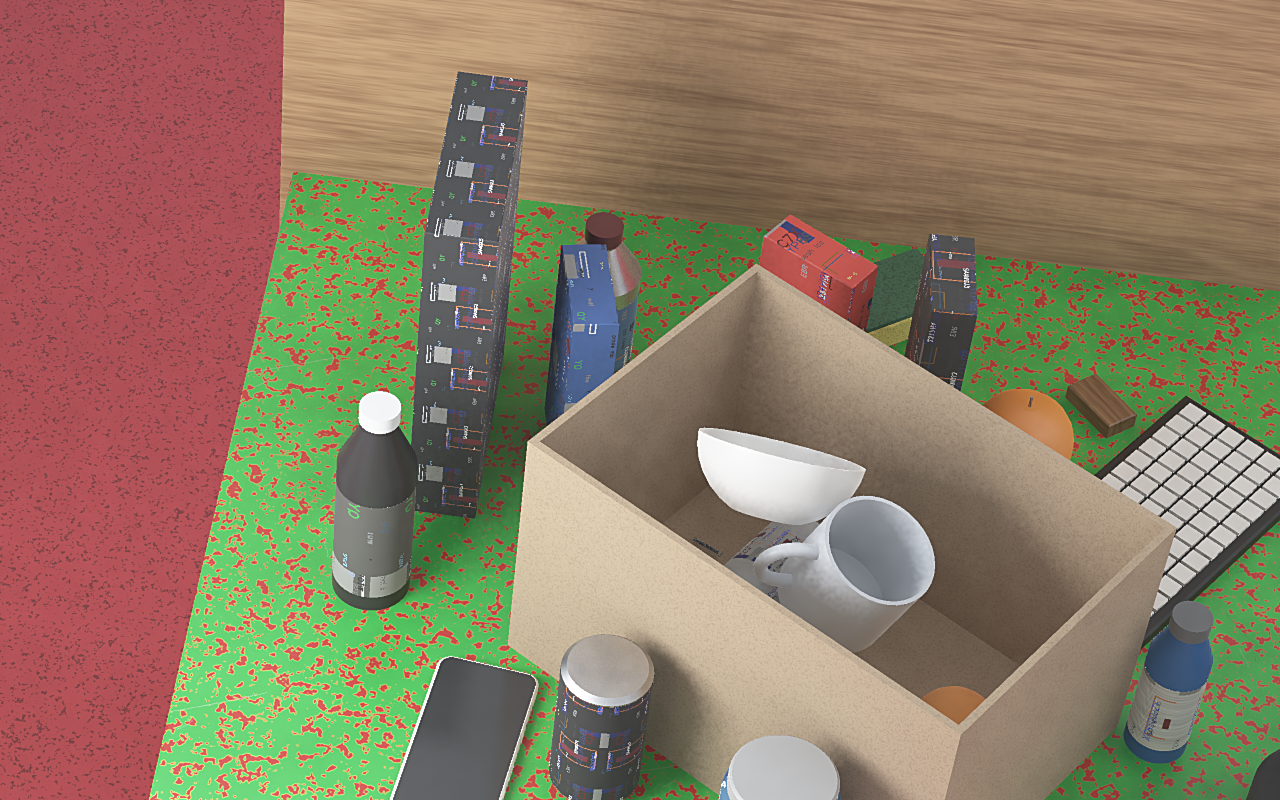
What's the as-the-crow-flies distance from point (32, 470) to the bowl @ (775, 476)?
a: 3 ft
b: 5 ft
b

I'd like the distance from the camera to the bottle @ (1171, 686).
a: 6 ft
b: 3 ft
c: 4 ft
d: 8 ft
d

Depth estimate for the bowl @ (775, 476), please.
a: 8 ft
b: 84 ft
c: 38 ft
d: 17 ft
a

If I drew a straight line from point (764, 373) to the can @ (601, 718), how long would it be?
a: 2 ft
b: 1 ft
b

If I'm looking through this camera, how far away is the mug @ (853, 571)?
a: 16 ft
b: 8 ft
b

